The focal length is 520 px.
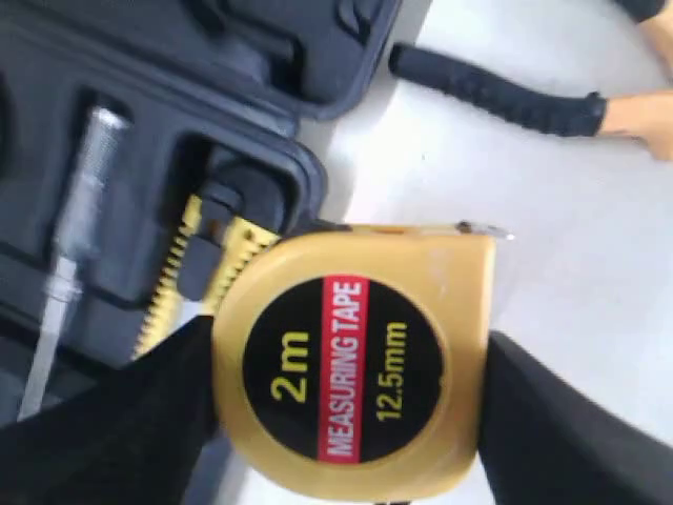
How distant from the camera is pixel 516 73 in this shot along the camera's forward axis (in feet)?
0.564

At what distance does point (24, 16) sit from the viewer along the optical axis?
16.8 cm

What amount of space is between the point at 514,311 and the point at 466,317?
0.097 meters

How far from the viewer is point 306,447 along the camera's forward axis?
67 millimetres

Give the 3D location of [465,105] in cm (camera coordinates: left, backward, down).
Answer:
(-4.4, -17.7, -4.3)

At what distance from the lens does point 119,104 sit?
0.174 meters

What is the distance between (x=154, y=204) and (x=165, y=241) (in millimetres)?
14

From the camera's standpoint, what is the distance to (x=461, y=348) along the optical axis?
3.94 inches

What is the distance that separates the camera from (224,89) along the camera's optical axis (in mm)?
162

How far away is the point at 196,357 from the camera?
9.7 centimetres

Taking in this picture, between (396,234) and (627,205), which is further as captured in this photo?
(627,205)

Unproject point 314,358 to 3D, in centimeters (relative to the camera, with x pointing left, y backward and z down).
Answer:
(0.4, -10.0, 2.4)

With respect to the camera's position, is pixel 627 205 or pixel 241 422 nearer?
pixel 241 422

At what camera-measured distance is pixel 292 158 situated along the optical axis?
0.164m

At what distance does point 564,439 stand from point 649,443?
11 millimetres

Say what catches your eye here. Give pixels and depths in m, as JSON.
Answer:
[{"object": "pliers", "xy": [505, 88], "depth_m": 0.161}]

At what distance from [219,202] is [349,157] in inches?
1.94

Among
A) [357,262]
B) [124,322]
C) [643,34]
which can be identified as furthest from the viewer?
[124,322]
